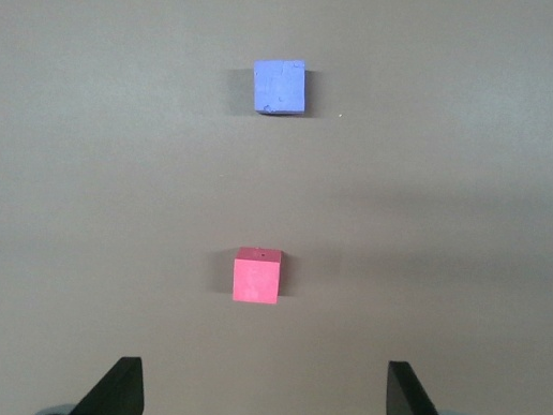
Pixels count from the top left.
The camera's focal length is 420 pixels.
Give me the depth of the pinkish-red cube at (256, 265). Round it.
Answer: approx. 55 centimeters
For a 4 centimeters opening, is the pinkish-red cube at (256, 265) narrow enough? Return a boolean.
Answer: false
From where this photo was taken, how far away is the purple-blue cube at (280, 78)? Round it.
Answer: approx. 50 centimeters
